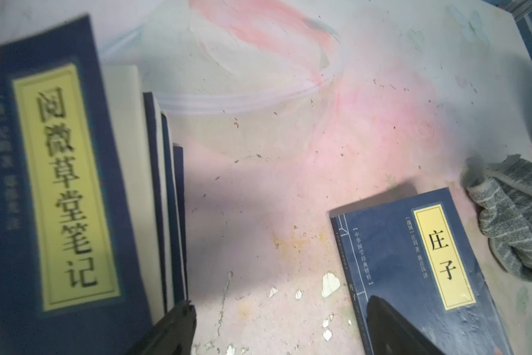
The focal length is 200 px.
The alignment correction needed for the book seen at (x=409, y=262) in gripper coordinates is 0.121 metres to the right and 0.056 metres down.
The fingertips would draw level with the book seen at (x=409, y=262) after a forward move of 0.076 metres.
